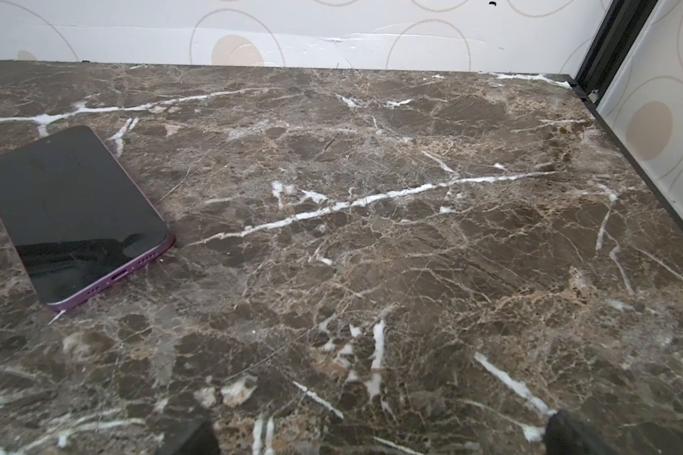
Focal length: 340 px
from the fingertips, is the phone near (86, 228) under 10 centimeters away
Options: Yes | No
Answer: No
